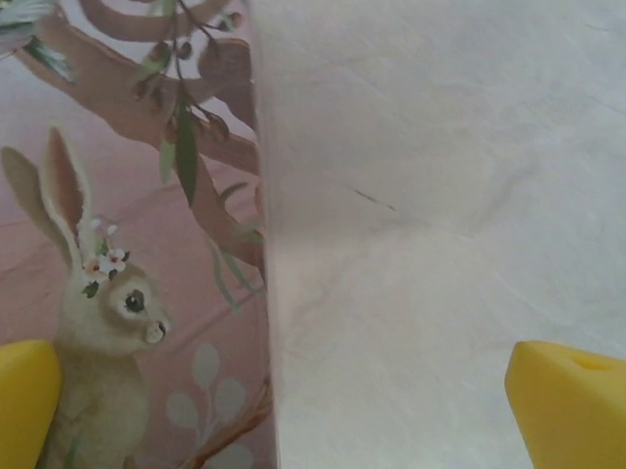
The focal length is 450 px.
Prompt: how far is the rabbit lid at (93, 151) in front of gripper along the direction its pointing
I need it in cm. Number only.
Response: 2.1

Prompt: Tell me the sideways distance I'd have to cover to line up with the rabbit lid at (93, 151). I need it in cm. Number only. Use signs: + is right.
Response: -4.0

Prompt: In the tool frame, what's the up-or-down component of the offset to the rabbit lid at (93, 151) from the tool axis, in cm? Number only. Count down as positive.
Response: -4.0

